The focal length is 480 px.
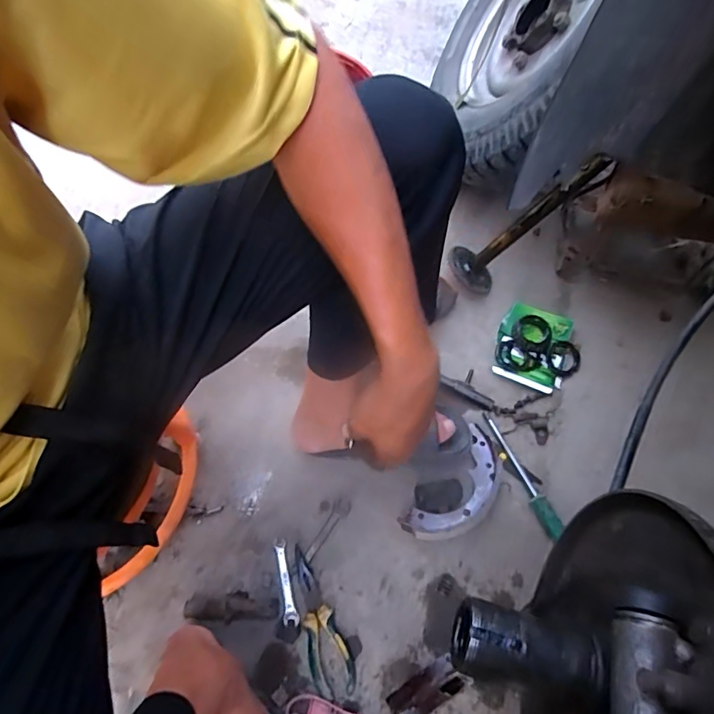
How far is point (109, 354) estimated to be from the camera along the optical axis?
0.438 meters

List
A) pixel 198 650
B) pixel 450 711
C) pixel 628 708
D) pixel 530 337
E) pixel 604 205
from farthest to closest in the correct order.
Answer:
pixel 530 337, pixel 604 205, pixel 450 711, pixel 198 650, pixel 628 708

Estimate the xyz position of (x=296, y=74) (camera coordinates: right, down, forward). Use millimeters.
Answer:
(-37, -170, 290)

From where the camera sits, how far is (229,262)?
489 mm

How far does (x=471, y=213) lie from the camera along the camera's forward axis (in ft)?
3.273

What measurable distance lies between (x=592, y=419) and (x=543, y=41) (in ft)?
2.094

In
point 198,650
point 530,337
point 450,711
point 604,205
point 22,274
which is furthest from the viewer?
point 530,337

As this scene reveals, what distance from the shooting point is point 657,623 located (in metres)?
0.244

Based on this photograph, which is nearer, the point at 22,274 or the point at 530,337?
the point at 22,274

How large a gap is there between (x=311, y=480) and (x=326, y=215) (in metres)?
0.513

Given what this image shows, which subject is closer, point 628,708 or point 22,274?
point 628,708

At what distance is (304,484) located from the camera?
75.8 centimetres

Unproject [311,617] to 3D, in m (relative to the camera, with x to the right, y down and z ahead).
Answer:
(-0.063, 0.357, 0.663)

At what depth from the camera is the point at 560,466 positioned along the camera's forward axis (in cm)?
75.8

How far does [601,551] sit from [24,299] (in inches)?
16.84

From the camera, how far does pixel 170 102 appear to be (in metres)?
0.257

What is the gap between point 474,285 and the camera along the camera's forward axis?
0.880 metres

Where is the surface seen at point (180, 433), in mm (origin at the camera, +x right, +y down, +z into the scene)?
(-239, 103, 651)

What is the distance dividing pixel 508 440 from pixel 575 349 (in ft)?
0.679

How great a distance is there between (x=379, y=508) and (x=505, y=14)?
927 mm

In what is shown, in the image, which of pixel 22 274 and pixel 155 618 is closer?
pixel 22 274

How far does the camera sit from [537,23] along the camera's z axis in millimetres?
805

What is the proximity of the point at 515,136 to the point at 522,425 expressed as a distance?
0.458 m
